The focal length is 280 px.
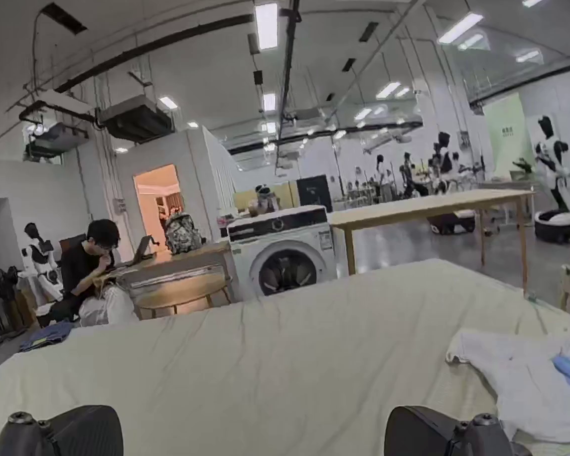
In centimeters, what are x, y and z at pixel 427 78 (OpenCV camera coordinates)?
(338.1, -361.1, 571.4)

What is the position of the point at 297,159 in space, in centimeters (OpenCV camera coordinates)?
(38.4, -204.0, 837.2)

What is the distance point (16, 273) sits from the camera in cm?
304.1

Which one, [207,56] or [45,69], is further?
[207,56]

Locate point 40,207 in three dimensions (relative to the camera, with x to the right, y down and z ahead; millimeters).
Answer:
(-4819, -646, 4252)

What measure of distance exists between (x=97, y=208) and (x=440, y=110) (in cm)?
826.0

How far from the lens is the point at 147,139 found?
6.23 meters

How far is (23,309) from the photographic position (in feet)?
10.72

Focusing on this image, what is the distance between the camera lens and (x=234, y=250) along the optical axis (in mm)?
1628

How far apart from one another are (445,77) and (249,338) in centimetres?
749.6

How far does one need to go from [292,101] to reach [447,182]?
591.2cm

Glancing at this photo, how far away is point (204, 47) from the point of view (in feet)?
20.48

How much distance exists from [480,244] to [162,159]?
6.59 metres

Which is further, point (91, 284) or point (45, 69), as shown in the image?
point (45, 69)

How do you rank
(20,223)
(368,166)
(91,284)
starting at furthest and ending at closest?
(368,166), (20,223), (91,284)

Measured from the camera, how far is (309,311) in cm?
88.5

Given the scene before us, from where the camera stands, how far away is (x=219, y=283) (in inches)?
77.29

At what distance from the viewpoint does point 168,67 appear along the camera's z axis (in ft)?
21.53

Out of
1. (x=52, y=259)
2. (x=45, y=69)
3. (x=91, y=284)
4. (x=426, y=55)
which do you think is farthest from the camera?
(x=426, y=55)

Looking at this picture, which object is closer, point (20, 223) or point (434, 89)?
point (20, 223)

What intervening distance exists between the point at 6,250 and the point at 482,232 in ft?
23.34

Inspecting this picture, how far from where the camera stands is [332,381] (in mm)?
510

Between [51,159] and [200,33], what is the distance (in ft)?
14.99
